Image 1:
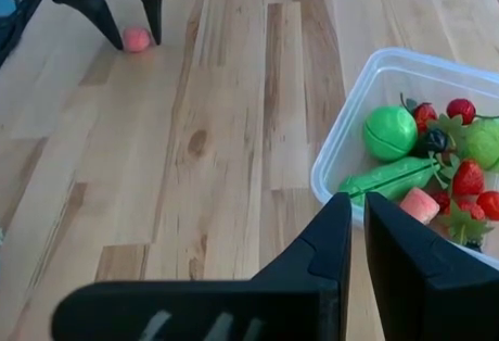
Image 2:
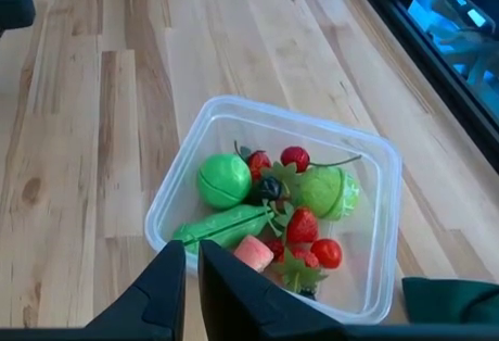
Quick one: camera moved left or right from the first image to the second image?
Right.
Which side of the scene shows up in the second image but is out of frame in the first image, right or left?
Right.
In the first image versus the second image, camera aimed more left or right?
Left.
